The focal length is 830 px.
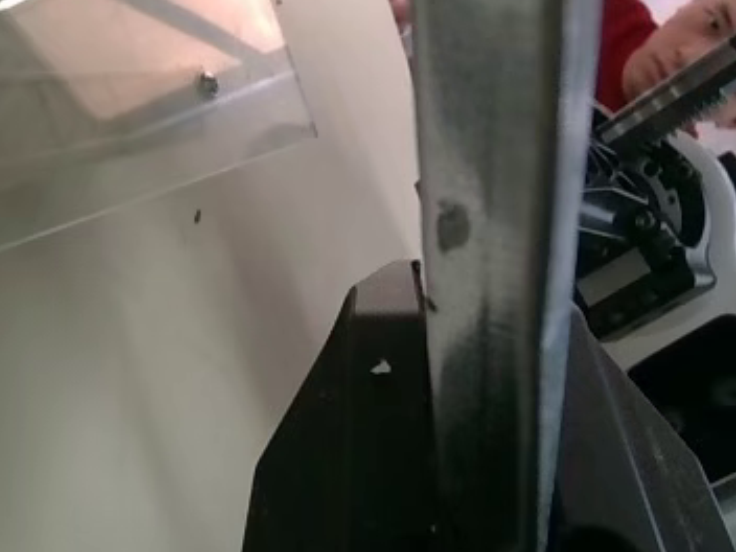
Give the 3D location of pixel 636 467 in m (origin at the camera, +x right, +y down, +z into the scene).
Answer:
(0.022, 0.015, 0.069)

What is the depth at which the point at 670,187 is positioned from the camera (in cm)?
21.5

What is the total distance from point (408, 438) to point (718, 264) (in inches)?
6.44

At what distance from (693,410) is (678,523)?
0.139m

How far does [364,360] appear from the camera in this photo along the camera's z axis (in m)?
0.077

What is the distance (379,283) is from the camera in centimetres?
9.6

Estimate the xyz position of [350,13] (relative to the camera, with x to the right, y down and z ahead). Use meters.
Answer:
(-0.011, -0.162, 0.499)

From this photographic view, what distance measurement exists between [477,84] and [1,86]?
6.59 inches

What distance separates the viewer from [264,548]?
0.210 ft

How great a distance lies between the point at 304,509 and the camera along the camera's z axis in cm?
6.5

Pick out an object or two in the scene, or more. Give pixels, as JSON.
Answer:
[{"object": "person", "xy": [726, 40]}]

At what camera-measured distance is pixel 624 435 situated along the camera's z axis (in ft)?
0.232

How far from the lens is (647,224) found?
0.200m

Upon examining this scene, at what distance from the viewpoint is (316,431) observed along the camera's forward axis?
7.1cm
